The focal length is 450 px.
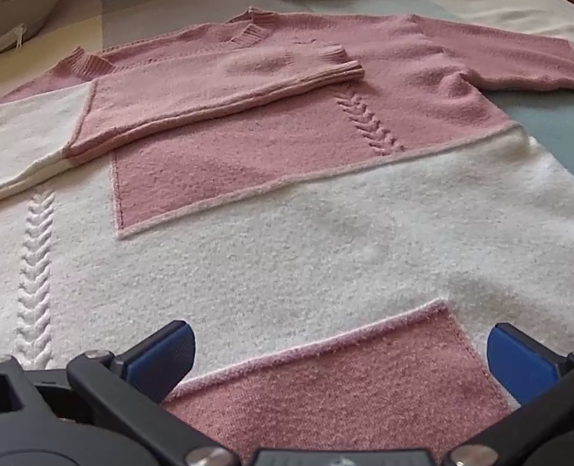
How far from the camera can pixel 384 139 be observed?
290 mm

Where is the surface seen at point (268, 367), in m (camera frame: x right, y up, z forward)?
(-0.008, -0.056, 0.183)

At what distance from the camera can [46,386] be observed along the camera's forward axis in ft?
0.289

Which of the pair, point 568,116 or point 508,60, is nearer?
point 568,116

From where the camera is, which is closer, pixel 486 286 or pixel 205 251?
pixel 486 286

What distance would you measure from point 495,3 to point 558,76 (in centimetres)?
25.1

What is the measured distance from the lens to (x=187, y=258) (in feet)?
0.742

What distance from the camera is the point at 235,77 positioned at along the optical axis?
1.104 feet

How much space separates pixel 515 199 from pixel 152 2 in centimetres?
50.2

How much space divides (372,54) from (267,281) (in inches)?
9.99

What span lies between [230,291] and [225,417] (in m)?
0.063

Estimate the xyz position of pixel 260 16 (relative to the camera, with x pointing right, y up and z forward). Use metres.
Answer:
(-0.032, 0.225, 0.433)

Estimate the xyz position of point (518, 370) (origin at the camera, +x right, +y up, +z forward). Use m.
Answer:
(0.064, -0.040, 0.111)

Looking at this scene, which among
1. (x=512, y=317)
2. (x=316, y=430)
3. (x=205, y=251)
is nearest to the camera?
(x=316, y=430)

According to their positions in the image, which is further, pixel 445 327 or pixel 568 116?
pixel 568 116

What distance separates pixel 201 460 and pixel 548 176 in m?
0.275

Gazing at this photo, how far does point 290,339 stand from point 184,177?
121 millimetres

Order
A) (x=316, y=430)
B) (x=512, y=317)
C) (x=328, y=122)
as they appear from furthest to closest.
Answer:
(x=328, y=122)
(x=512, y=317)
(x=316, y=430)

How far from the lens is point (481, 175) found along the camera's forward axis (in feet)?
0.866

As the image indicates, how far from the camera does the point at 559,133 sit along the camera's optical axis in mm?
301

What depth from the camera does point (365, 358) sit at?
0.186 meters

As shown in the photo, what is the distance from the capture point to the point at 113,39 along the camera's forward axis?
0.439 m

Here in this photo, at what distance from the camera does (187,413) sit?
6.79 inches
